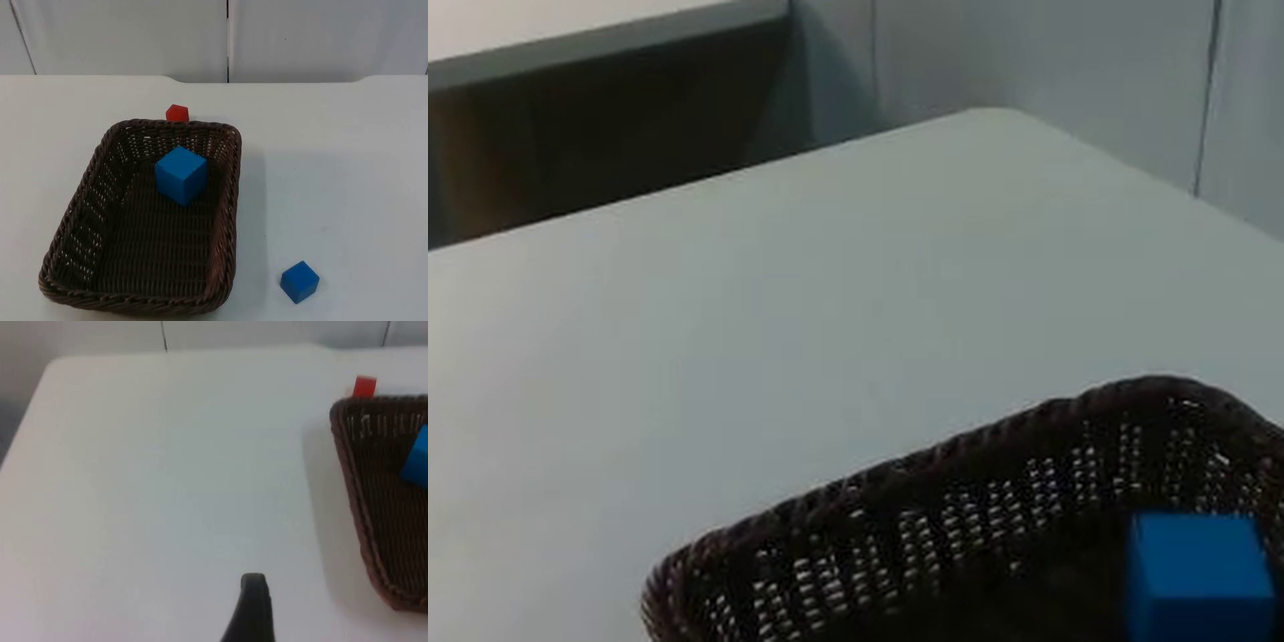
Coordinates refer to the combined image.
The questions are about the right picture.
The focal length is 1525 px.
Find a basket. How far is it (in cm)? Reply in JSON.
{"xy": [790, 582], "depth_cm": 61.8}
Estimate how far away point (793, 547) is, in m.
0.616
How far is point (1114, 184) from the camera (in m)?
1.062
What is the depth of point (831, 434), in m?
0.787
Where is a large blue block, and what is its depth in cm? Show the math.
Pixel: (1202, 598)
Edge pixels: (1127, 604), (1278, 604)
Apparent span = 1278 - 1127 = 151 px
Actual span ~ 5.9 cm
Distance from the camera = focal length * actual span / apparent span = 1525 * 5.9 / 151 = 59.6 cm
